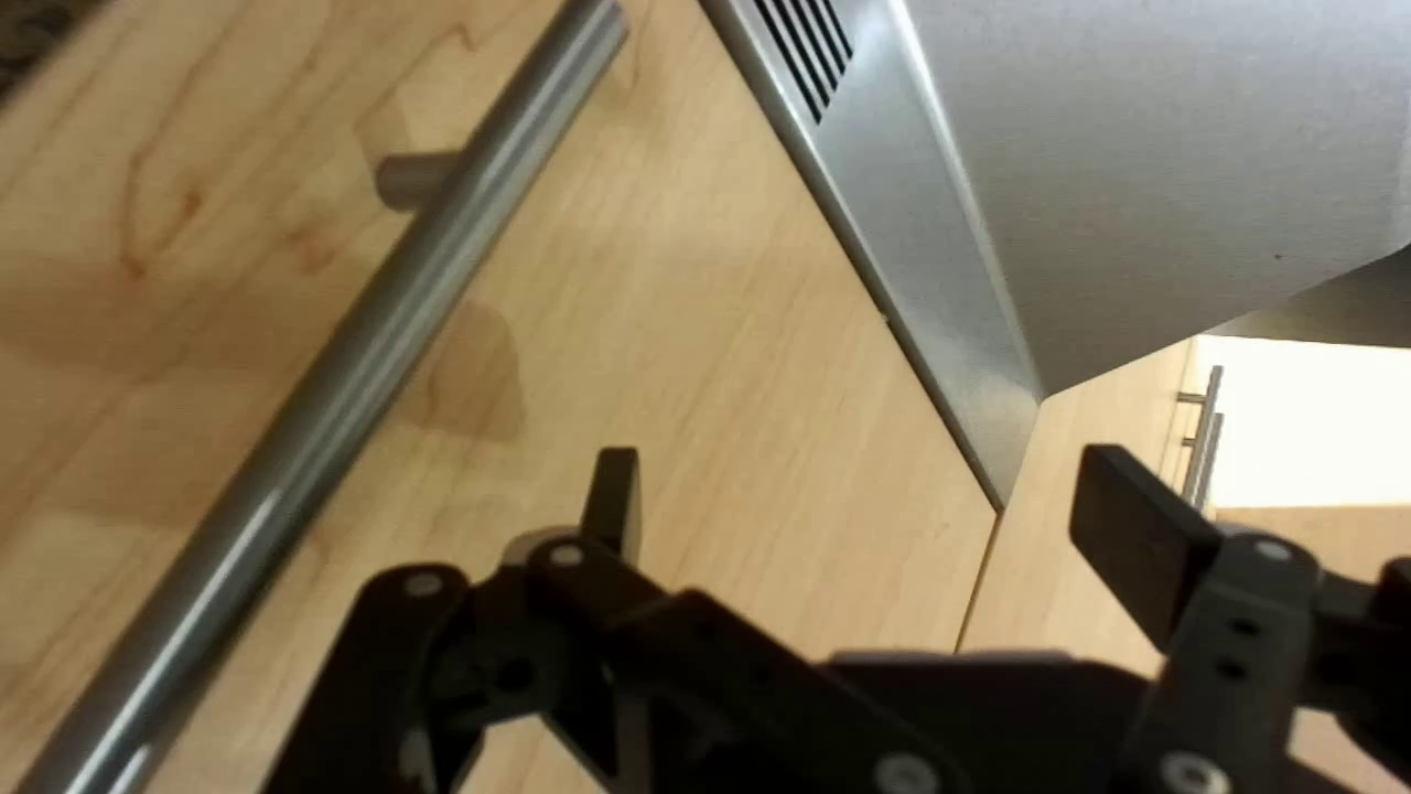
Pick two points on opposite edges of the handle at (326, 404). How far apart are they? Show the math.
Real span ~ 1.1 cm
Edge pixels: (298, 385), (371, 435)
Span in the image = sqrt((371 - 298)**2 + (435 - 385)**2) = 88 px
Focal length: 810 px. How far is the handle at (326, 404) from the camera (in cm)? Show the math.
Distance = focal length * real span / span in the image = 810 * 1.1 / 88 = 10.1 cm
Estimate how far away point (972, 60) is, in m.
0.262
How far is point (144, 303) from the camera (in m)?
0.113
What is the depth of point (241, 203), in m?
0.121
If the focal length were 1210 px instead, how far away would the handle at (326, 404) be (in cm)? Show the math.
Distance = focal length * real span / span in the image = 1210 * 1.1 / 88 = 15.1 cm
